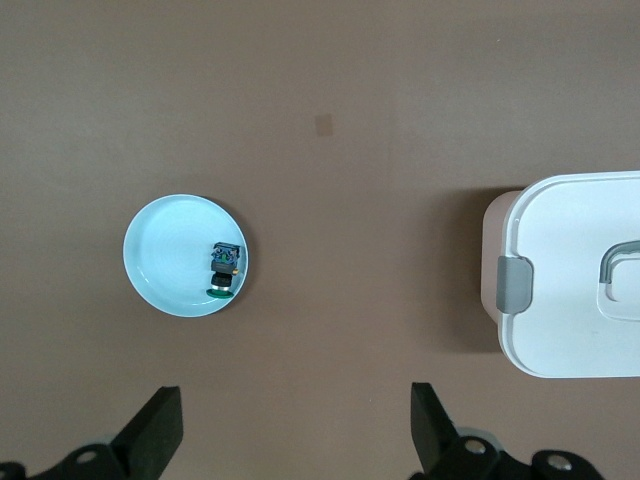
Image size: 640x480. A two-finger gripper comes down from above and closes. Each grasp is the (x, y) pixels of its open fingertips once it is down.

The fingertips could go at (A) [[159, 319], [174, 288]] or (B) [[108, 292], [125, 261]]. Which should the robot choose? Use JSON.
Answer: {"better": "A", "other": "finger_hits_object"}

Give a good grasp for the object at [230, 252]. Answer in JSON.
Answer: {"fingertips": [[205, 283], [223, 313]]}

